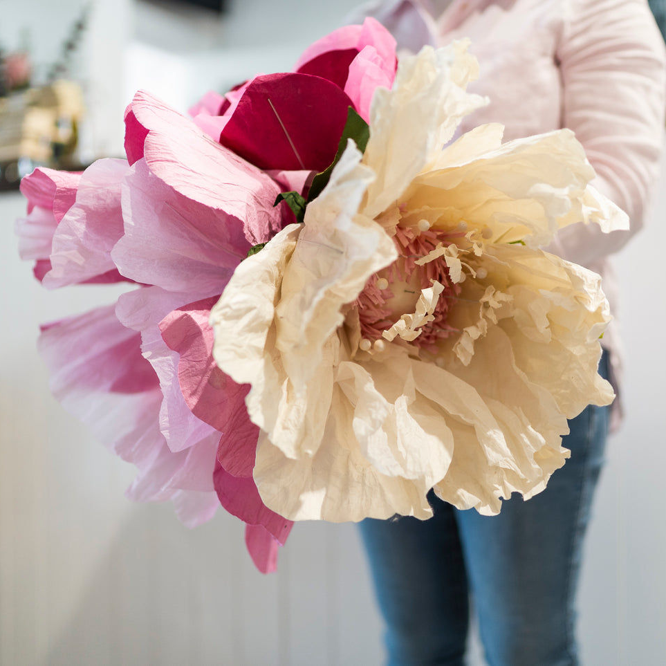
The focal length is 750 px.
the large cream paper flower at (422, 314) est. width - 41.1cm.
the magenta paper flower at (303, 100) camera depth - 70.2cm.
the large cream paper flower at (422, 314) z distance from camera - 64.0cm.
